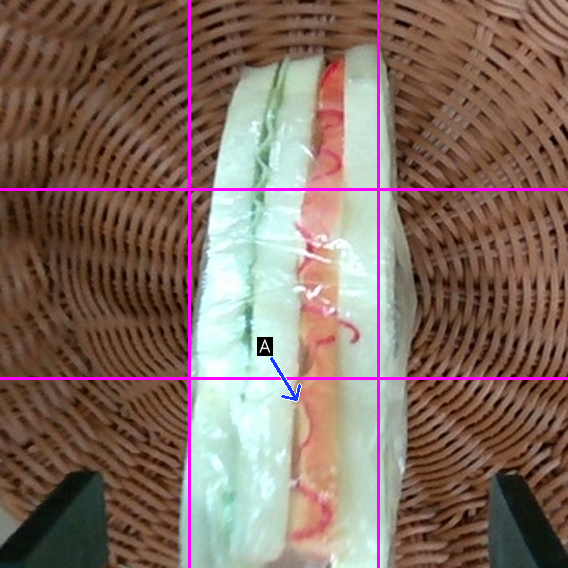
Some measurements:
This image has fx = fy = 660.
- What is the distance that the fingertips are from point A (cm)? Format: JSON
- {"answer_cm": 2.4}
